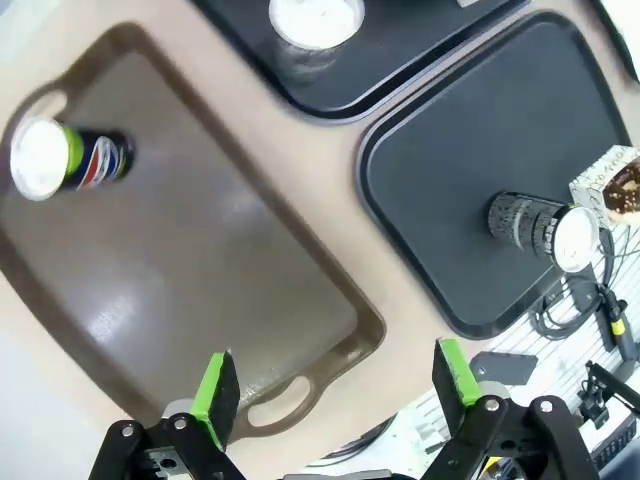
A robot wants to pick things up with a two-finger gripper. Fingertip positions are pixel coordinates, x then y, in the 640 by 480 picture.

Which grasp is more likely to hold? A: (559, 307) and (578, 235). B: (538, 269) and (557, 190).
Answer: B

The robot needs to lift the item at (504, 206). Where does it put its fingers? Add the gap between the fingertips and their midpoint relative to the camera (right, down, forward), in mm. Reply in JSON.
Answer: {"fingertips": [[542, 273], [566, 190]], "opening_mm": 74, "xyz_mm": [197, -11, 260]}

